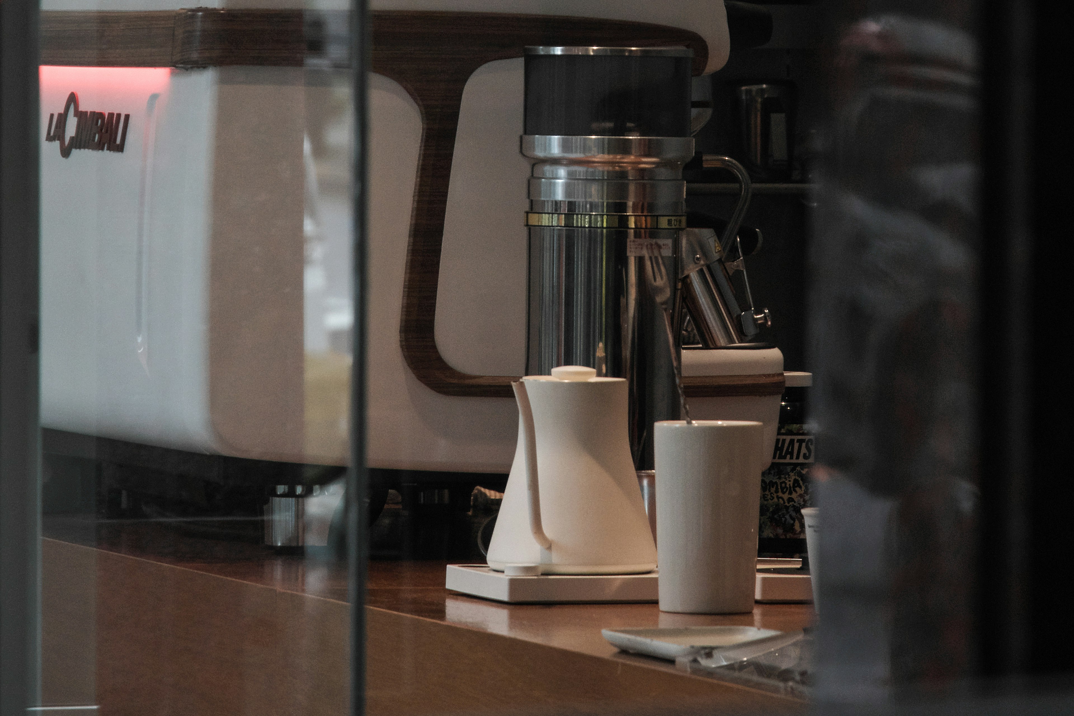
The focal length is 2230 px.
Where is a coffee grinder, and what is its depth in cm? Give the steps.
Location: (619, 225)
Edges: (596, 47), (648, 469)
Apparent size = √((648 − 596)² + (469 − 47)²) = 425 px
Actual size ≈ 38.8 cm
Depth = focal length × actual size ÷ apparent size = 2230 × 38.8 ÷ 425 = 203.6 cm
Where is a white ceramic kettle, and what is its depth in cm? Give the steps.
Location: (571, 482)
Edges: (569, 366), (574, 572)
Apparent size = √((574 − 569)² + (572 − 366)²) = 206 px
Actual size ≈ 17.7 cm
Depth = focal length × actual size ÷ apparent size = 2230 × 17.7 ÷ 206 = 191.6 cm
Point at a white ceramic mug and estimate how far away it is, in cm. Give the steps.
Location: (707, 514)
Edges: (704, 613), (709, 420)
Apparent size = √((709 − 704)² + (613 − 420)²) = 193 px
Actual size ≈ 15.8 cm
Depth = focal length × actual size ÷ apparent size = 2230 × 15.8 ÷ 193 = 182.6 cm
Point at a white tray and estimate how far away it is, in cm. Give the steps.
Location: (551, 586)
Edges: (446, 582), (656, 593)
Apparent size = √((656 − 446)² + (593 − 582)²) = 210 px
Actual size ≈ 17.8 cm
Depth = focal length × actual size ÷ apparent size = 2230 × 17.8 ÷ 210 = 189.0 cm
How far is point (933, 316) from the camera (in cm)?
123.4
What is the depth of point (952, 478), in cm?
123.5
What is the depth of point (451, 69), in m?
2.20
